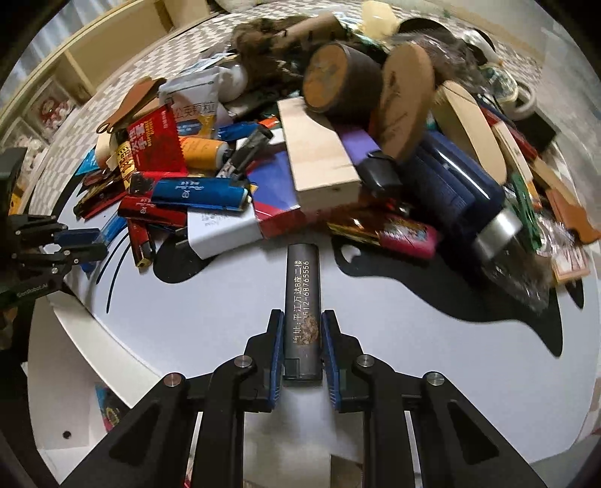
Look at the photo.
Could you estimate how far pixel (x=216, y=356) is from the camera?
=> 5.0 in.
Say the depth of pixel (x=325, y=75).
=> 4.6 in.
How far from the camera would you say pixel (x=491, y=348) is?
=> 4.1 in.
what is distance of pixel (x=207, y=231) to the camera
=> 5.3 in.
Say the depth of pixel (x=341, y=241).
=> 5.7 in.
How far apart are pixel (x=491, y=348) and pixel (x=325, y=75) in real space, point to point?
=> 8.1 in.
